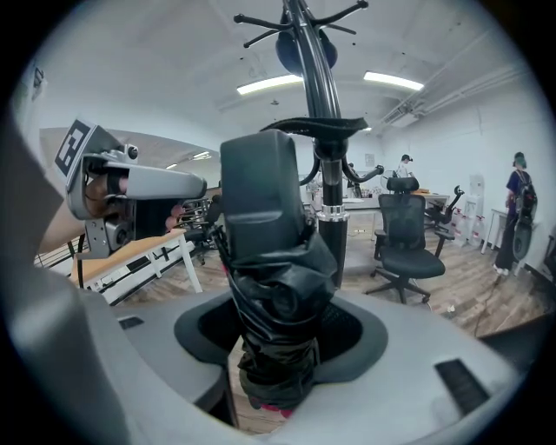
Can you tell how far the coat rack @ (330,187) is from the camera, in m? About 0.192m from the camera.
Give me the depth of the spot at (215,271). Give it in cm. About 170.2cm.
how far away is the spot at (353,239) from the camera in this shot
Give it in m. 2.284m, roughly.
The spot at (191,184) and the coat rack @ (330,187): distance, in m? roughly 0.185m
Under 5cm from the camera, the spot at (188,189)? No.
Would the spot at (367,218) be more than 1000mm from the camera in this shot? Yes.
